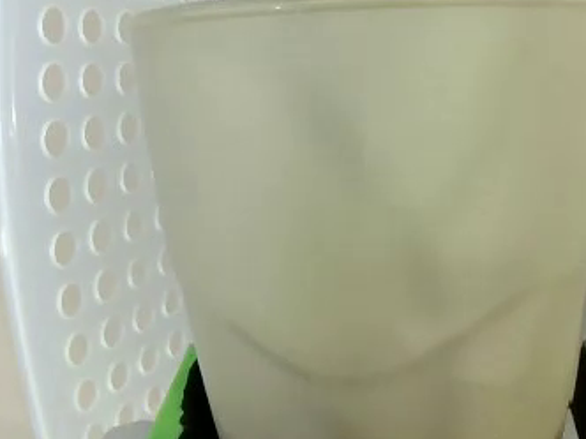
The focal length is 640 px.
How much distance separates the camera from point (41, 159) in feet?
0.41

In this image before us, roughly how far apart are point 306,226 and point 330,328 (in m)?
0.01

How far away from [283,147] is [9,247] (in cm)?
7.5

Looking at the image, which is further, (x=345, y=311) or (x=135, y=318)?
(x=135, y=318)

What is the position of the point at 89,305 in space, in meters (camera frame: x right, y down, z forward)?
(-0.048, 0.020, 0.144)

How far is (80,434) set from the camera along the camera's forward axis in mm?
146

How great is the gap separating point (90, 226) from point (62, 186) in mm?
13

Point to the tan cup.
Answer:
(378, 258)

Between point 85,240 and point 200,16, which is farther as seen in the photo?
point 85,240

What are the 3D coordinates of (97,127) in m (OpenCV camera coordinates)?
(-0.044, -0.020, 0.140)

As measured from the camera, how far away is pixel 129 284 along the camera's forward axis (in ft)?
0.51

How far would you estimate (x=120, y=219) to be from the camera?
151 mm

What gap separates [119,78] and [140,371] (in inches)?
2.92

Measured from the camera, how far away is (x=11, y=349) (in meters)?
0.25

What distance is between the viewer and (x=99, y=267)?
14.5cm

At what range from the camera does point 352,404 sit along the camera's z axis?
87mm

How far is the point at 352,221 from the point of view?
0.08 metres
